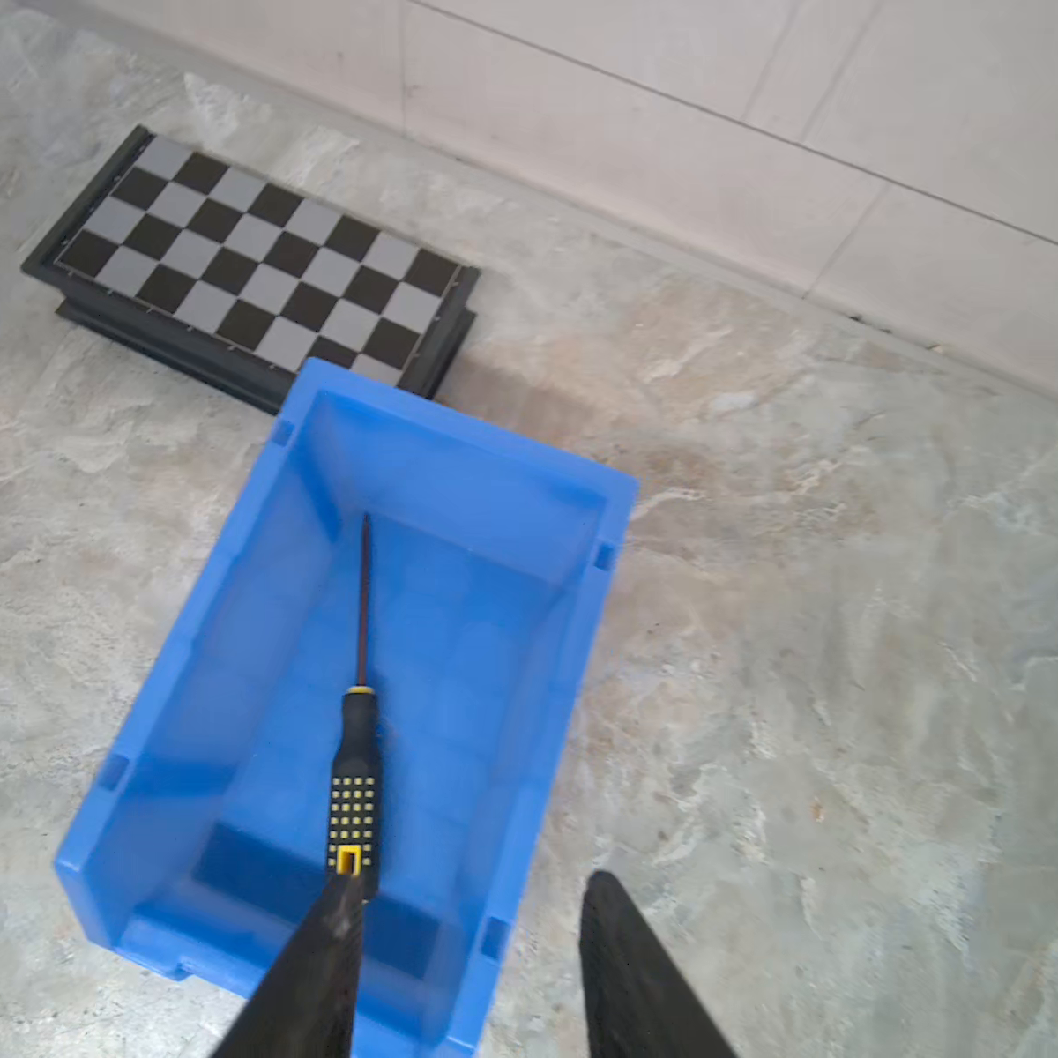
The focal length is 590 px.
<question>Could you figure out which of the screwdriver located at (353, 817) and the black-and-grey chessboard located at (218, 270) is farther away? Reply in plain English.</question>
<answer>In this photo, of the screwdriver located at (353, 817) and the black-and-grey chessboard located at (218, 270), the more distant one is the black-and-grey chessboard.</answer>
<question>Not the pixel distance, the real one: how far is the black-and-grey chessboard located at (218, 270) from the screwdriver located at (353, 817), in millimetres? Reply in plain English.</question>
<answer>The distance of the black-and-grey chessboard located at (218, 270) from the screwdriver located at (353, 817) is about 320 mm.</answer>
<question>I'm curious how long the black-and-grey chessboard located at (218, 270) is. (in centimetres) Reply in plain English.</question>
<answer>In the real world, the longest dimension of the black-and-grey chessboard located at (218, 270) is about 27.2 cm.</answer>
